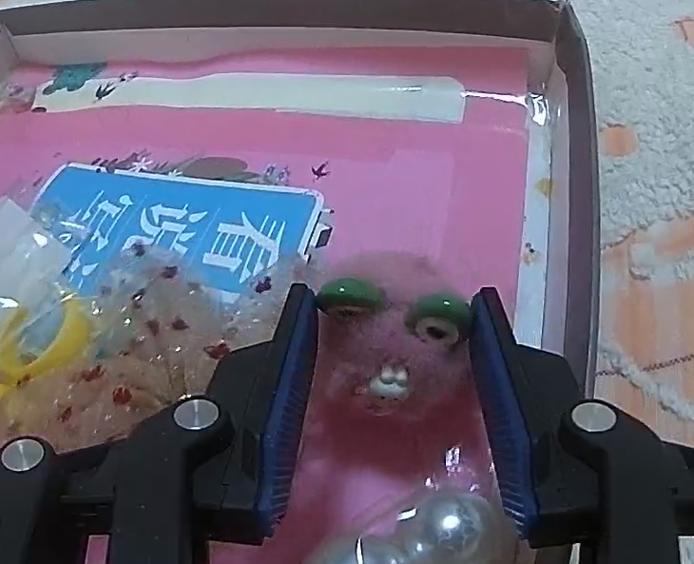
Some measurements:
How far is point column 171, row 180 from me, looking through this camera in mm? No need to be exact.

About 213 mm from the camera.

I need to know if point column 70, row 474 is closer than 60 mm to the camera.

Nope

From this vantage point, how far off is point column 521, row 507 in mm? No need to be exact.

Its depth is about 74 mm.

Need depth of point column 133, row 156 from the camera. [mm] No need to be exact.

Estimated at 226 mm.

